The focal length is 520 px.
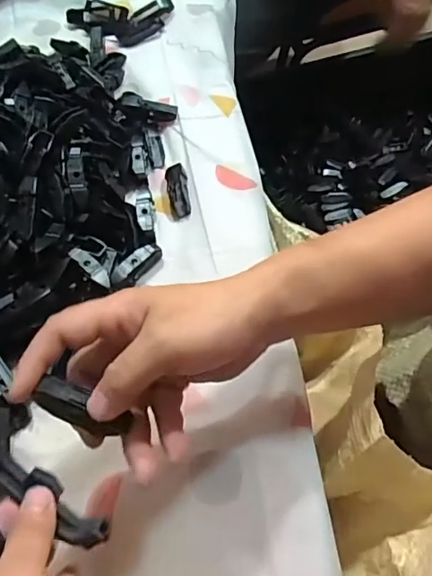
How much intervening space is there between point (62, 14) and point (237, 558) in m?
0.565

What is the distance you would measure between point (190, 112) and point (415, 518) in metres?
0.375

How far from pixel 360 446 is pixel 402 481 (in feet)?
0.101

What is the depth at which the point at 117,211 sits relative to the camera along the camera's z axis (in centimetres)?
42.1

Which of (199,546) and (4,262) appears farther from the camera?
(4,262)

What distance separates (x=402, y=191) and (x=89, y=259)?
0.667m

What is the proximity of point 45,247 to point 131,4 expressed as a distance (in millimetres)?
361

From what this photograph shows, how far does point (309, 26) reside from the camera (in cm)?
92.2

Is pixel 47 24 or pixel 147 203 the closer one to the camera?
pixel 147 203

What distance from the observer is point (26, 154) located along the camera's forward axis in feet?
1.289

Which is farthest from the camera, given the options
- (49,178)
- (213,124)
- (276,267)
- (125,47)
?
(125,47)

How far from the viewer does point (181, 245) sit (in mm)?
427

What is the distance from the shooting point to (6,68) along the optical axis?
1.477 ft

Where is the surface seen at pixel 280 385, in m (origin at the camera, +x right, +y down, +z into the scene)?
(0.044, 0.066, 0.371)

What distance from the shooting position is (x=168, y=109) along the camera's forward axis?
478 millimetres

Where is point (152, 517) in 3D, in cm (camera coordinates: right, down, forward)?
(-3.9, 13.8, 32.8)

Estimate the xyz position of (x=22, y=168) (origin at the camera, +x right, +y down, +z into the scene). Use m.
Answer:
(-0.152, -0.094, 0.389)

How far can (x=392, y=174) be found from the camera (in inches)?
36.11

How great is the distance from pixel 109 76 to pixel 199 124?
115mm

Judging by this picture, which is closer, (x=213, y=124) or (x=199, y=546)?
(x=199, y=546)

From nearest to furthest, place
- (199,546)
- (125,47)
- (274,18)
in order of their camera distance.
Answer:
1. (199,546)
2. (125,47)
3. (274,18)

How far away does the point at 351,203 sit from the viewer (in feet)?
2.885

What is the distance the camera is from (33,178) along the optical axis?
39.1 centimetres
